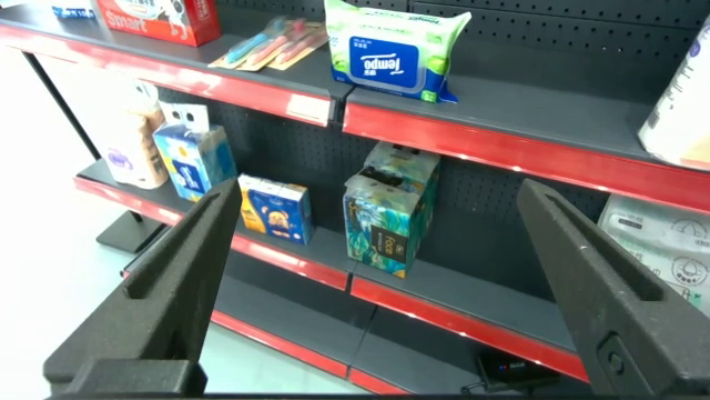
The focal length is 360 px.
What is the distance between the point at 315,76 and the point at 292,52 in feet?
0.238

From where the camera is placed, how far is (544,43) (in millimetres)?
570

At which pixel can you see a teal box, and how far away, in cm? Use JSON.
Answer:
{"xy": [388, 217], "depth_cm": 61.9}

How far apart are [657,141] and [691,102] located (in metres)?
0.047

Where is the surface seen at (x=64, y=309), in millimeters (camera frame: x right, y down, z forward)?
(-835, 297, 1069)

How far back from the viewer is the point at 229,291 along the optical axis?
40.96 inches

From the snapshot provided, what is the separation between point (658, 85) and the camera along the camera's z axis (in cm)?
48.6

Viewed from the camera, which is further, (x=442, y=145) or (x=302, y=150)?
(x=302, y=150)

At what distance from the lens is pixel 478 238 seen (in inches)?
30.92

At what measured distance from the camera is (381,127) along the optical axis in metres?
0.461

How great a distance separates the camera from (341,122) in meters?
0.483

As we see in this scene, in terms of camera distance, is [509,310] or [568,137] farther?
[509,310]

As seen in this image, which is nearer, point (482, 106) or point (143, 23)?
point (482, 106)

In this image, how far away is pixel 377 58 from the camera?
0.452 metres

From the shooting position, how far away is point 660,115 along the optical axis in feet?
1.203

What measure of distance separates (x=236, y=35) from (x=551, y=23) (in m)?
0.520

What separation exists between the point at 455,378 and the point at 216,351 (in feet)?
2.094

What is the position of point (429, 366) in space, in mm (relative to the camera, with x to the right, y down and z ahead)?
(209, 401, 915)
